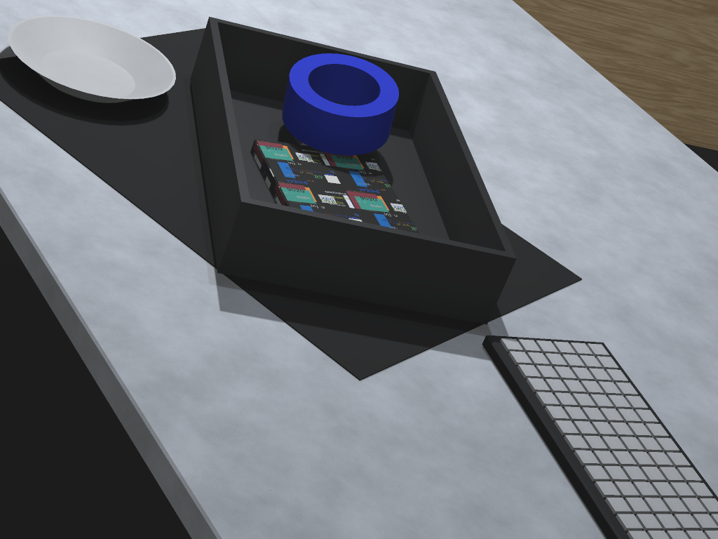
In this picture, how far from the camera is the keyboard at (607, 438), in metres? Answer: 1.31
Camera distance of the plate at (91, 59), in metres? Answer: 1.62
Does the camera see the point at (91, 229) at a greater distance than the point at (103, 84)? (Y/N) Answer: N
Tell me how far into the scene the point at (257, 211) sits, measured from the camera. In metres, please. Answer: 1.33
